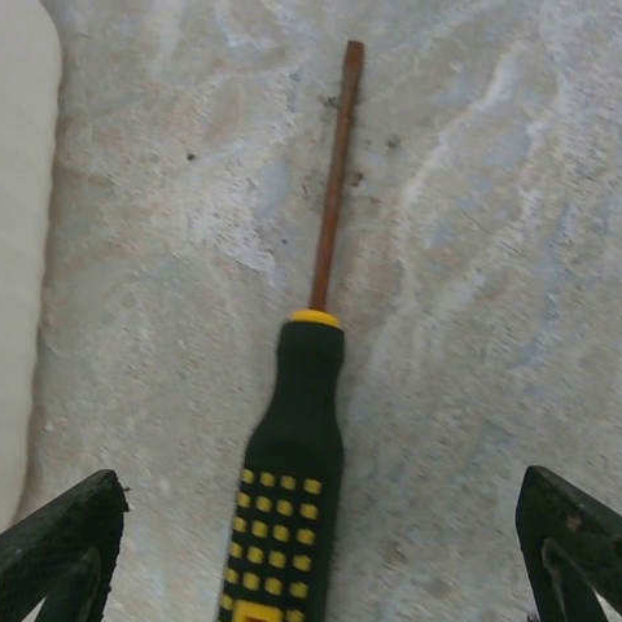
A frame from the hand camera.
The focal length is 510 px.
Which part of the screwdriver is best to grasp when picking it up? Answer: Its thick, textured handle
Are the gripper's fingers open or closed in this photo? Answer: Open, fingers apart
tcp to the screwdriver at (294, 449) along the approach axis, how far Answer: 1.0 inches
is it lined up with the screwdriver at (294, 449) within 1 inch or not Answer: yes
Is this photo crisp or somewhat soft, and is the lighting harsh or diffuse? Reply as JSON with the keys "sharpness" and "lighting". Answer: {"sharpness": "somewhat soft", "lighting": "diffuse"}
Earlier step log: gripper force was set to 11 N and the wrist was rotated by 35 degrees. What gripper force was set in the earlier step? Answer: The gripper force was set to 11 N.
